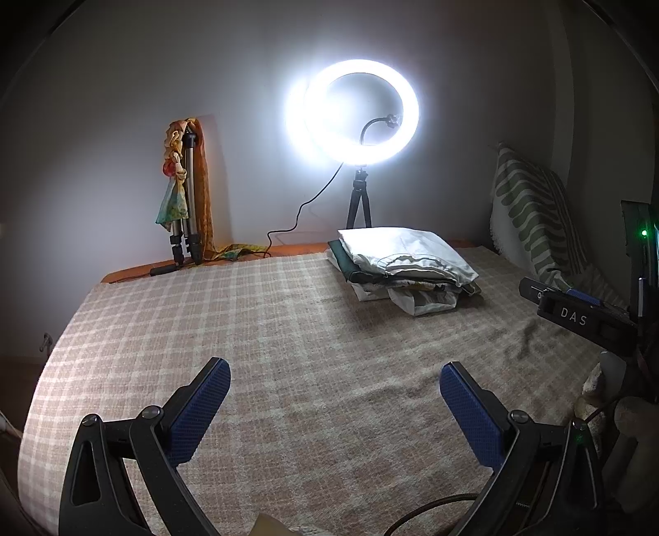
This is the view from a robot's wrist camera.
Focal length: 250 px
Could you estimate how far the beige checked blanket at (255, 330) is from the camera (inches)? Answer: 13.8 inches
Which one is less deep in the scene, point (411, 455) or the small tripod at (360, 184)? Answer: point (411, 455)
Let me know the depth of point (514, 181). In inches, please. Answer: 25.2 inches
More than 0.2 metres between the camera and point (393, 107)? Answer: yes
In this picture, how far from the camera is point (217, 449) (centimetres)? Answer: 19.0 centimetres
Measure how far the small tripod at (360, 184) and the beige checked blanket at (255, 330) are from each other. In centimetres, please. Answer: 40.8 centimetres
